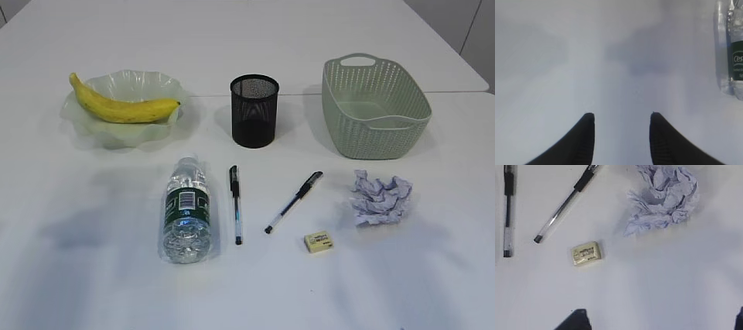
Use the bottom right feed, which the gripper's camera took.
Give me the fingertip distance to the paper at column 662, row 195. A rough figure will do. Roughly 26cm
